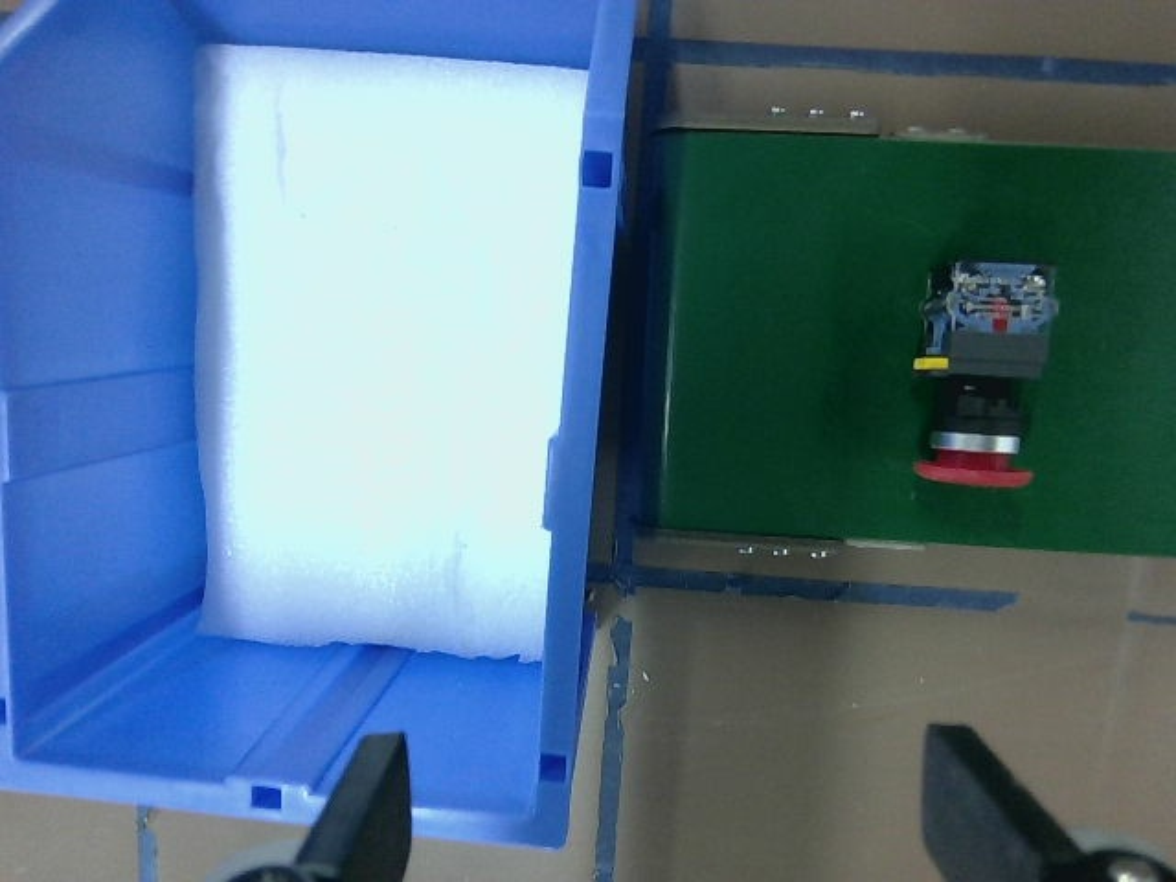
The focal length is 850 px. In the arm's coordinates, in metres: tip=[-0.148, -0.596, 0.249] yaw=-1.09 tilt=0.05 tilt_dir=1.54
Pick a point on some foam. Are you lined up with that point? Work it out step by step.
Foam: at (386, 197)
Where the gripper would land: (647, 532)
Gap right in the picture ~ -0.108 m
Gap up in the picture ~ 0.145 m
Picture right, in the arm's axes = (cos(yaw), sin(yaw)) = (cos(-1.09), sin(-1.09)) = (0.462, -0.887)
Picture up, in the arm's axes = (-sin(yaw), cos(yaw)) = (0.887, 0.462)
Move = gap right * picture right + gap up * picture up = -0.108 * (0.462, -0.887) + 0.145 * (0.887, 0.462) = (0.079, 0.163) m
Target = tip + move = (-0.148, -0.596) + (0.079, 0.163) = (-0.069, -0.433) m
Distance to move = sqrt(0.079**2 + 0.163**2) = 0.181 m
Lined up (within 0.02 m)? 0.181 >= 0.02, so no
